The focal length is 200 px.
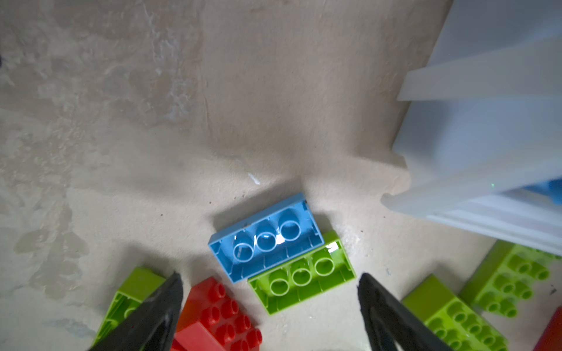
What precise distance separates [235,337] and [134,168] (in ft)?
0.401

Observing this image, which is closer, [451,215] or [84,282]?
[451,215]

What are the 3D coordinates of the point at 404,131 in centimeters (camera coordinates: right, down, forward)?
(7.4, -2.0, 10.8)

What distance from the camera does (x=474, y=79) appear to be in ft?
0.226

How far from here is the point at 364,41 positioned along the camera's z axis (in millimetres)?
103

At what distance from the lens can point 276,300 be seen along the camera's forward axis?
0.440 feet

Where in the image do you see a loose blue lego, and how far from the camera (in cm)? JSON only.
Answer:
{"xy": [266, 237], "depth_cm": 12.5}

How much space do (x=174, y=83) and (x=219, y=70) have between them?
25mm

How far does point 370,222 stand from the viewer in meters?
0.132

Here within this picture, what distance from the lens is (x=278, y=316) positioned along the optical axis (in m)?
0.152

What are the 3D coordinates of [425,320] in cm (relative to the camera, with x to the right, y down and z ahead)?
(10.5, 9.5, 13.3)

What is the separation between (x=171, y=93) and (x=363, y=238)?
0.147 m

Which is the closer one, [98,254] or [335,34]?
[335,34]

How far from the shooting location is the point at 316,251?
0.121m

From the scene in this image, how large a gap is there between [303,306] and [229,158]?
11.9 cm

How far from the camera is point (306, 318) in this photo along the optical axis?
0.153 meters

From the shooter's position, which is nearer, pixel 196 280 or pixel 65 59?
pixel 65 59

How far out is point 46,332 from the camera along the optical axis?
0.497 ft
